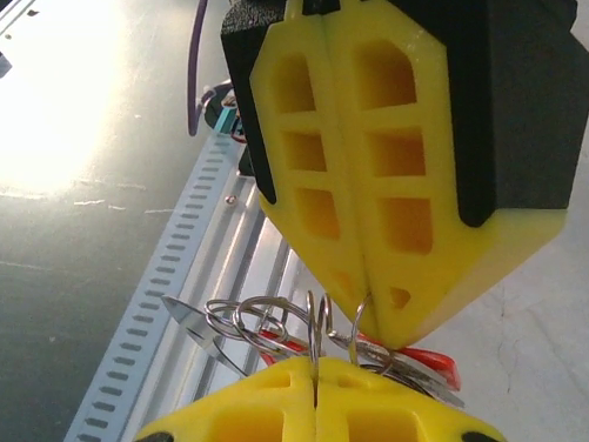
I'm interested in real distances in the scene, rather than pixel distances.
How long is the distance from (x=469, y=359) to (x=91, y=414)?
0.263 m

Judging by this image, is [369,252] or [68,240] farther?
[68,240]

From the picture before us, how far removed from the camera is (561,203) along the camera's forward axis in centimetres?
8.2

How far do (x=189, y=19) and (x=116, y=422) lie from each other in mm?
501

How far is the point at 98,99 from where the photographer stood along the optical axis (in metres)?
0.546

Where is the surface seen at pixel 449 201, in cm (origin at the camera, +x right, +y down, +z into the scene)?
(2.3, -0.3, 6.7)

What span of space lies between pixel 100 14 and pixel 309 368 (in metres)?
0.723

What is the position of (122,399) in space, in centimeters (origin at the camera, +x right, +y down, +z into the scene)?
(-12.1, 12.6, 33.2)

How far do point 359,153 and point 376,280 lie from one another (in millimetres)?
24

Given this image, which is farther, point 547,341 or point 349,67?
point 547,341

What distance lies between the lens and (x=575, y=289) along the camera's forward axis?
310 mm

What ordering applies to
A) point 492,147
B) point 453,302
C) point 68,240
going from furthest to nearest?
point 68,240 > point 453,302 > point 492,147

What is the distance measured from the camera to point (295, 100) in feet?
0.279

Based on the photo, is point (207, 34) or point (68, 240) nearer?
point (68, 240)

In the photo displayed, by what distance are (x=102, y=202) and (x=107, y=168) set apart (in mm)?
45

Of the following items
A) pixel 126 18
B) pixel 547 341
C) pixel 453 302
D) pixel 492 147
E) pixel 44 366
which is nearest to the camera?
pixel 492 147

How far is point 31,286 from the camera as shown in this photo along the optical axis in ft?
1.332

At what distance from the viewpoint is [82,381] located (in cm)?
34.6

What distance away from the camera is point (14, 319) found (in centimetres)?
39.0

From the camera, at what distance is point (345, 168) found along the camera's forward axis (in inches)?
3.12

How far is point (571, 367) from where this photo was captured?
284 millimetres

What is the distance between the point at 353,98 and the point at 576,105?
4.4 cm

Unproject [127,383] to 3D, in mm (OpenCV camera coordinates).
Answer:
(-120, 117, 338)
